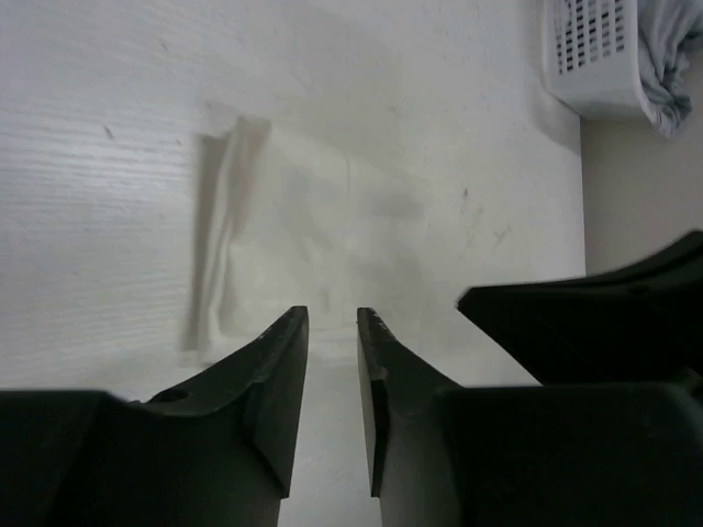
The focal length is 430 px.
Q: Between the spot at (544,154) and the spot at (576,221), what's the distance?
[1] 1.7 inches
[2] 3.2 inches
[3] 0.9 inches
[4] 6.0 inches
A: 4
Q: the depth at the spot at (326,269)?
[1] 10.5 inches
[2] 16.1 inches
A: 1
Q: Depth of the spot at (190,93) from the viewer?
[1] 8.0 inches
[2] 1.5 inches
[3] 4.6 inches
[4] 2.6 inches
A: 1
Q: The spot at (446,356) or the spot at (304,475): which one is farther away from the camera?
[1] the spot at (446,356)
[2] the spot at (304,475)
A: 1
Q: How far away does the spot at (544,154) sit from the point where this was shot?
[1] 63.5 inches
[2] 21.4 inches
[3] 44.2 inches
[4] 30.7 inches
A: 2
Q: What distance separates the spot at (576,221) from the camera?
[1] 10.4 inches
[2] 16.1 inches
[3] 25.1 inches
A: 3
